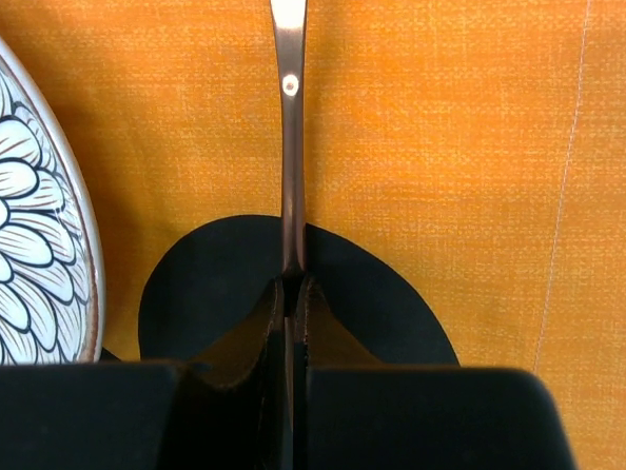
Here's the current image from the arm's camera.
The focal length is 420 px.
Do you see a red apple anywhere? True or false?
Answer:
false
Is a slender copper-coloured metal utensil handle in the frame? True or false?
Answer:
true
Could you estimate how far the round flower-patterned ceramic plate is from the camera? Measure in inches. Just the number. If it isn't there, say "n/a".
Answer:
6.3
